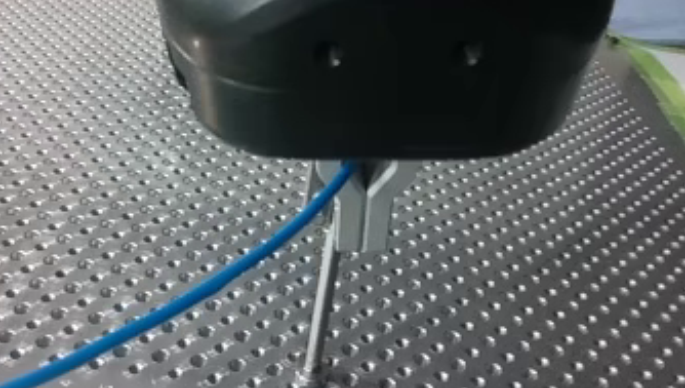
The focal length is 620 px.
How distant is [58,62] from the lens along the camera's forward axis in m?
0.571

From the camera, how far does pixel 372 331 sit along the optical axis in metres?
0.357

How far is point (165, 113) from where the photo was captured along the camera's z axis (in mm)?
523

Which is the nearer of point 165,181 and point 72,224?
point 72,224

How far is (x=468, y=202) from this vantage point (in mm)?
480

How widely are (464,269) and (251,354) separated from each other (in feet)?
0.524

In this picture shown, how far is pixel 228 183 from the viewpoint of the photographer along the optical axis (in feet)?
1.491

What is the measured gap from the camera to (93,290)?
35.0 centimetres

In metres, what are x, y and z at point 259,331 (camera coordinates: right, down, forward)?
(-0.046, 0.077, 0.344)

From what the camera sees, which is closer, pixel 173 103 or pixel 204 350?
pixel 204 350

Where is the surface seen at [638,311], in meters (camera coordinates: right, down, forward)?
(0.189, 0.075, 0.407)

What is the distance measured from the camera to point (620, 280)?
43.0 cm

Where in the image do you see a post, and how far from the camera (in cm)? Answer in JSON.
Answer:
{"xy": [316, 321], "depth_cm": 29.9}

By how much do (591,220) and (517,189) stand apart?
0.192 feet

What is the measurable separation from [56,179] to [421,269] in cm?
25.9

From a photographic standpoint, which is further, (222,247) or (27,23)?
(27,23)

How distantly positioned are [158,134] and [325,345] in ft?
0.800

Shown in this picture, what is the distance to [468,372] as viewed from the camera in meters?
0.343
